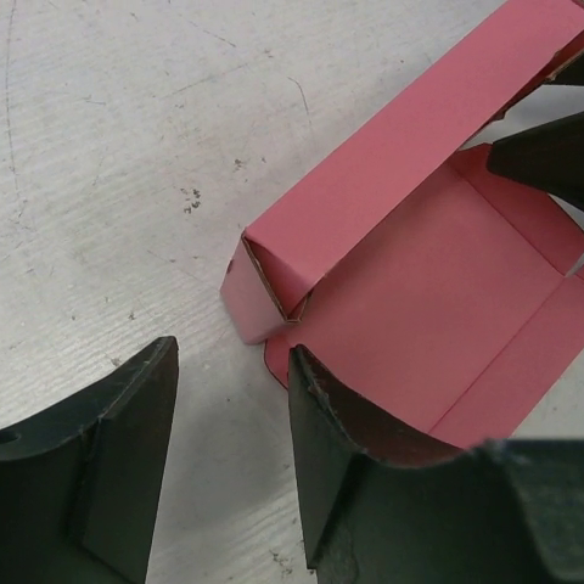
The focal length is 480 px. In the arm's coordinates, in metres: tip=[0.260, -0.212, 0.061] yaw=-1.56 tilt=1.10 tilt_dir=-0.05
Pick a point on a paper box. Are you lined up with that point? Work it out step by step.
Paper box: at (404, 262)
Where the gripper would land if lowered vertically: (222, 363)
Offset right in the picture ≈ 0.080 m
Offset up in the picture ≈ 0.046 m
Picture right, in the arm's axes = (cos(yaw), sin(yaw)) = (cos(-1.56), sin(-1.56)) = (0.011, -1.000)
Picture up, in the arm's axes = (-sin(yaw), cos(yaw)) = (1.000, 0.011)
Move = offset right · picture right + offset up · picture up = 0.080 · (0.011, -1.000) + 0.046 · (1.000, 0.011) = (0.047, -0.079) m
Goal = tip + move = (0.260, -0.212) + (0.047, -0.079) = (0.307, -0.291) m
Length of the move = √(0.047² + (-0.079)²) = 0.092 m
Lined up (within 0.02 m)? 0.092 ≥ 0.02, so no
